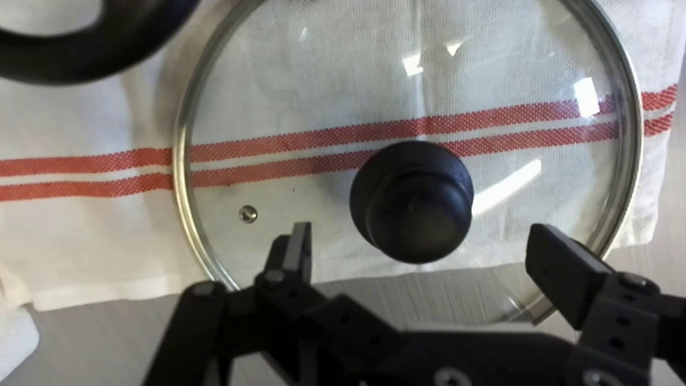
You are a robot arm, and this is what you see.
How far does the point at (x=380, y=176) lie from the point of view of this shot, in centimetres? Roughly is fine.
18
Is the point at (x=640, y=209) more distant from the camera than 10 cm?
Yes
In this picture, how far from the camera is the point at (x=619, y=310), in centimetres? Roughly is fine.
9
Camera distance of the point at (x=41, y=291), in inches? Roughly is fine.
10
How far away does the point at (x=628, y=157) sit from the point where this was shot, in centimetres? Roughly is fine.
22
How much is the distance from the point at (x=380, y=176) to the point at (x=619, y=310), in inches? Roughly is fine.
4
